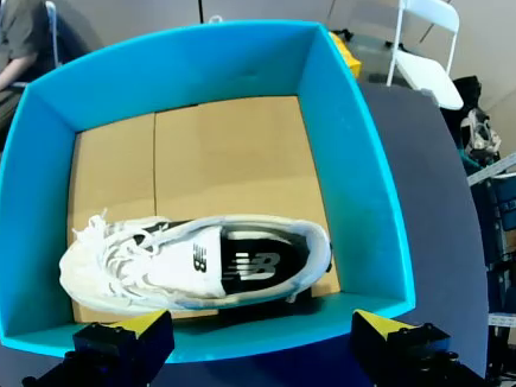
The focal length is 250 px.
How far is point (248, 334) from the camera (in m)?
0.169
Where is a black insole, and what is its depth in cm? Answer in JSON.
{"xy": [254, 264], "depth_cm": 24.4}
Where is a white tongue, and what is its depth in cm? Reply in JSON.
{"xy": [186, 266], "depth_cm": 18.1}
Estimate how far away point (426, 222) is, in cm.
32.4
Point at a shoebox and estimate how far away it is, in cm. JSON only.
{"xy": [183, 70], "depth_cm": 25.1}
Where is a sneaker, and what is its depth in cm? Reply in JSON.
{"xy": [217, 262], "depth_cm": 17.6}
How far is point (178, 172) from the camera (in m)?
0.301
